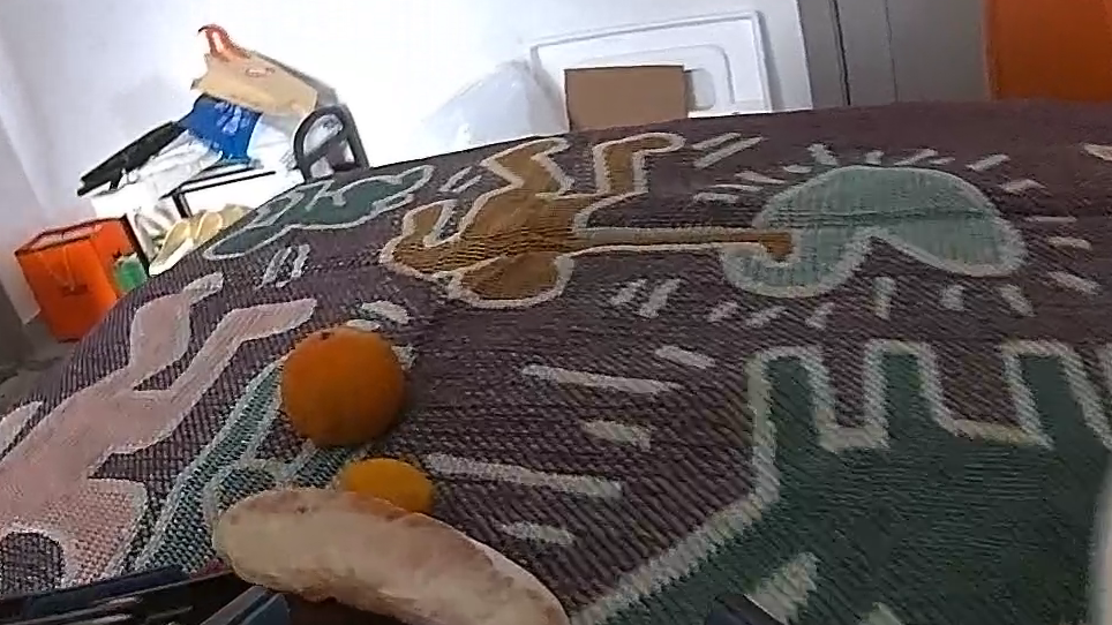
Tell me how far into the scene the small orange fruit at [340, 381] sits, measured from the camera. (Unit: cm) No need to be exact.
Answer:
About 27 centimeters
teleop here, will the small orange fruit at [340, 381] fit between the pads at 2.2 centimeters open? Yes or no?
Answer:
No
